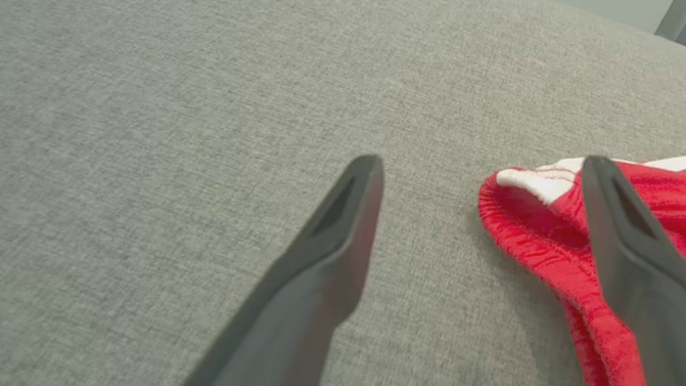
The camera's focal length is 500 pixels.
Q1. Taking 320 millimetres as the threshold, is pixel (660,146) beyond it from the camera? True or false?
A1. False

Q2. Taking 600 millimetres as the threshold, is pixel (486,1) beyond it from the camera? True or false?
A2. False

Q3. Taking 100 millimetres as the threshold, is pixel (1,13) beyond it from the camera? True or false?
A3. True

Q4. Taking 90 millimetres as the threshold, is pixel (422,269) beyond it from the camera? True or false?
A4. True

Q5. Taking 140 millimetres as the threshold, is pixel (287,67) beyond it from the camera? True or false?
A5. True

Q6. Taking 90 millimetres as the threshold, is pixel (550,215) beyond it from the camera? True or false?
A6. True

